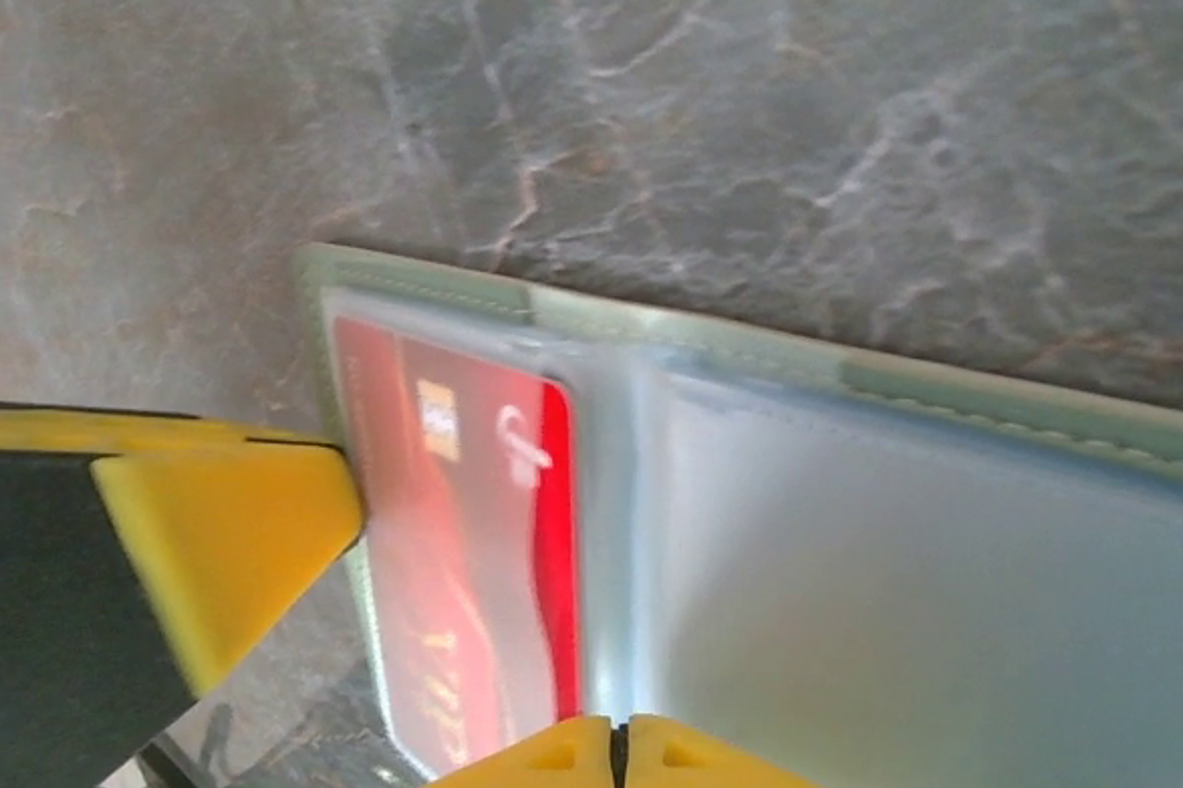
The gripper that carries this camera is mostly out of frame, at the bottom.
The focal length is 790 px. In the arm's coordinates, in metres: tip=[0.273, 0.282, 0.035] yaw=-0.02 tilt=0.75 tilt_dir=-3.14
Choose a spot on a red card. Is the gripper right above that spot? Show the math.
Red card: pixel (466, 567)
Where the gripper would land: (661, 726)
Gap right in the image: about -0.037 m
Gap up in the image: about 0.008 m
Image right, in the arm's axes = (cos(yaw), sin(yaw)) = (cos(-0.02), sin(-0.02)) = (1.000, -0.020)
Image up, in the arm's axes = (-sin(yaw), cos(yaw)) = (0.020, 1.000)
Move = gap right * image right + gap up * image up = -0.037 * (1.000, -0.020) + 0.008 * (0.020, 1.000) = (-0.037, 0.009) m
Goal = tip + move = (0.273, 0.282) + (-0.037, 0.009) = (0.236, 0.291) m
Distance to move = sqrt((-0.037)^2 + 0.009^2) = 0.038 m
Lined up (within 0.02 m)? 0.038 >= 0.02, so no
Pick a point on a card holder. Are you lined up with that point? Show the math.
Card holder: pixel (940, 625)
Where the gripper would land: (661, 726)
Gap right in the image: about 0.028 m
Gap up in the image: about 0.030 m
Image right, in the arm's axes = (cos(yaw), sin(yaw)) = (cos(-0.02), sin(-0.02)) = (1.000, -0.020)
Image up, in the arm's axes = (-sin(yaw), cos(yaw)) = (0.020, 1.000)
Move = gap right * image right + gap up * image up = 0.028 * (1.000, -0.020) + 0.030 * (0.020, 1.000) = (0.029, 0.029) m
Goal = tip + move = (0.273, 0.282) + (0.029, 0.029) = (0.302, 0.311) m
Distance to move = sqrt(0.029^2 + 0.029^2) = 0.041 m
Lined up (within 0.02 m)? 0.041 >= 0.02, so no
